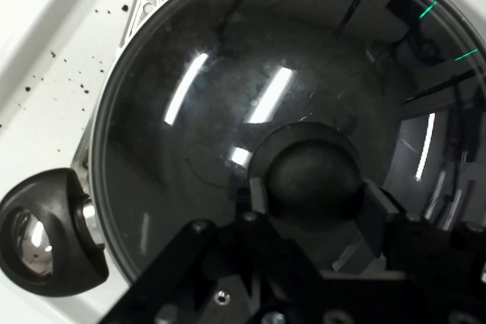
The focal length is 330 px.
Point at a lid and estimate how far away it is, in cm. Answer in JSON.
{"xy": [171, 175], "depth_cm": 21.5}
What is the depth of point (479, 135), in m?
0.21
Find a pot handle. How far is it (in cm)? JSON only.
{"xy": [67, 233], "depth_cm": 20.8}
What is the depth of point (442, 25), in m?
0.20
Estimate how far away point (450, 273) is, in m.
0.09
